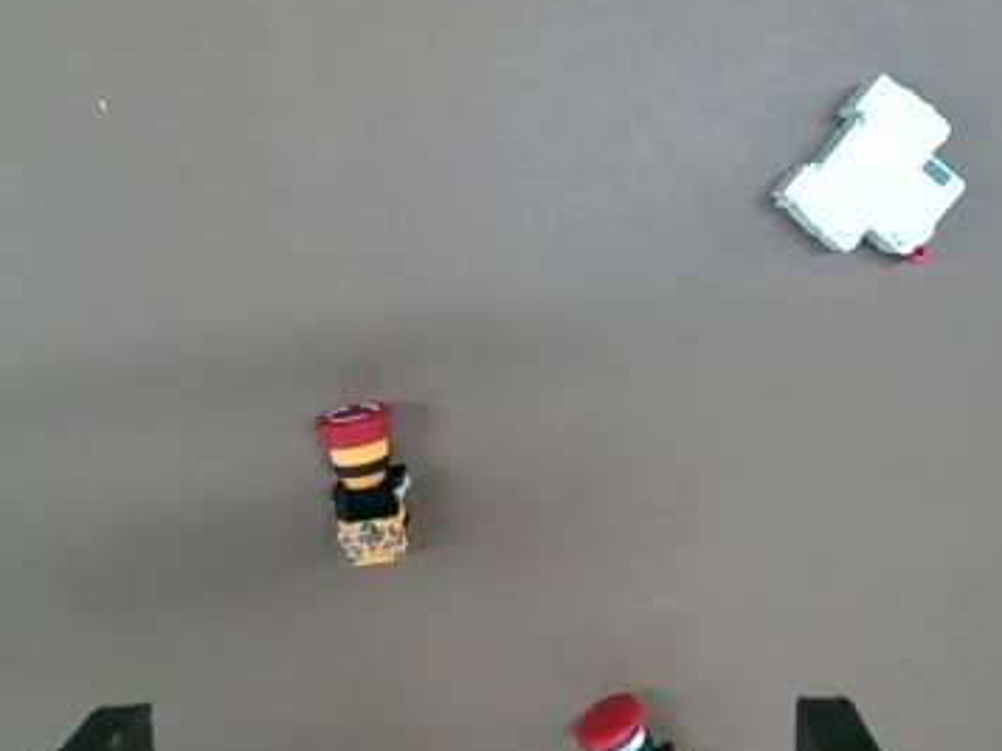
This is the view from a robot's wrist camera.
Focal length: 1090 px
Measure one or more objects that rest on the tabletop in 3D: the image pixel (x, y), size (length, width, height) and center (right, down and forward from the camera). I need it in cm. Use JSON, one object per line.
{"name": "small red-topped figurine", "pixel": [370, 490], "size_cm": [7.8, 3.8, 3.2], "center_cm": [-6.6, 5.4, 55.8]}

